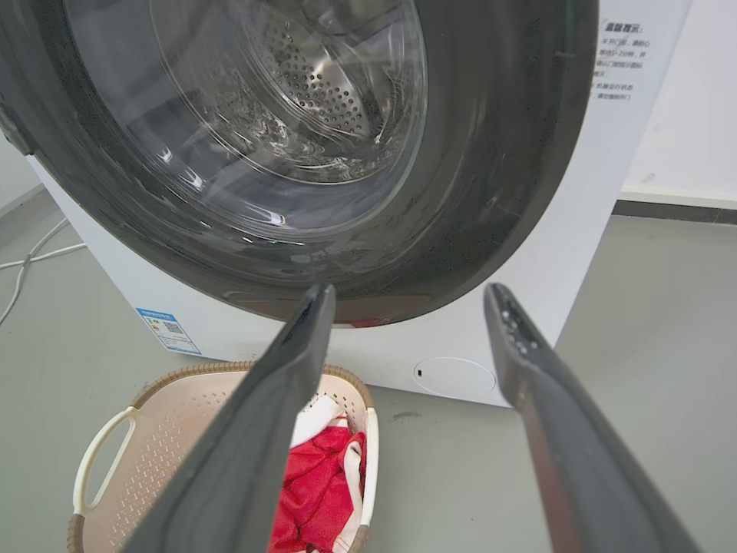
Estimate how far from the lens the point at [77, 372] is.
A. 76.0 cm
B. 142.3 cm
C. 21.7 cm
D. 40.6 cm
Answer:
A. 76.0 cm
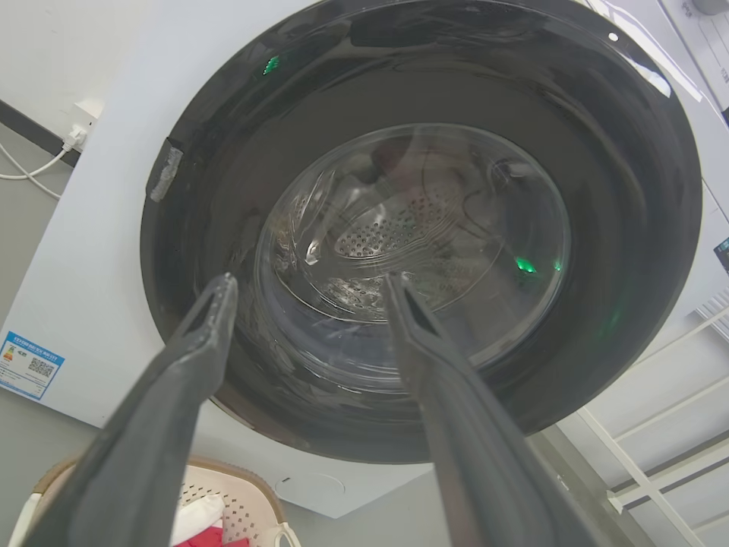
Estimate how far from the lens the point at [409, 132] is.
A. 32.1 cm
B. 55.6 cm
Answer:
A. 32.1 cm
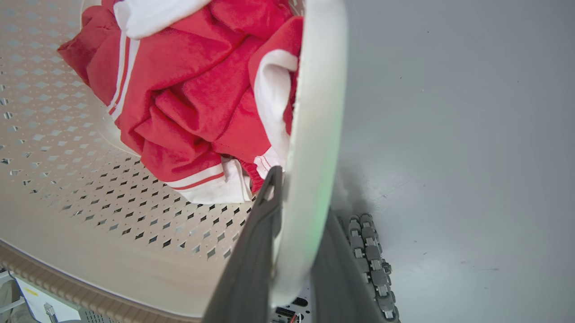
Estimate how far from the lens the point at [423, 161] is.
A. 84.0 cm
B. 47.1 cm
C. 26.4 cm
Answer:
C. 26.4 cm
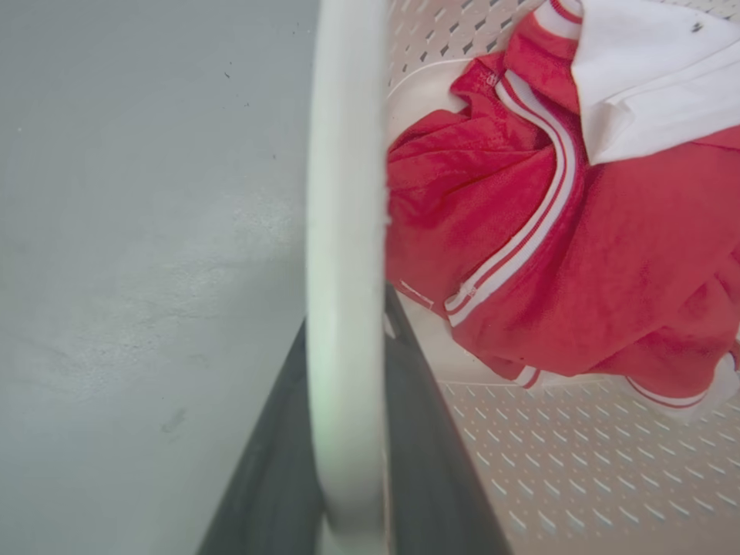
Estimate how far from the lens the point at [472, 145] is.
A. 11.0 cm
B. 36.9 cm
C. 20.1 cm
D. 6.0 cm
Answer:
C. 20.1 cm
